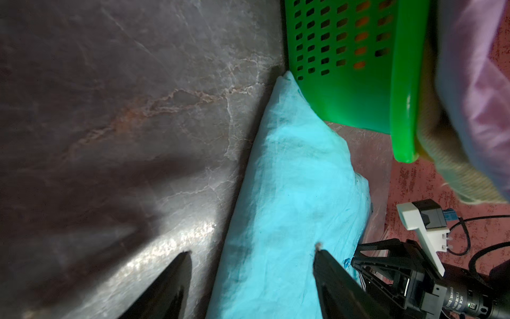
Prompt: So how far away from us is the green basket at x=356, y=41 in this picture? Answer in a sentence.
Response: From the viewpoint of this photo, the green basket at x=356, y=41 is 11.1 centimetres away.

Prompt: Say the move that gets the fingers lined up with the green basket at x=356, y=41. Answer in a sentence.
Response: In the plane normal to the approach direction, the tool must move to align with the green basket at x=356, y=41 by 6.4 centimetres right and 9.8 centimetres up.

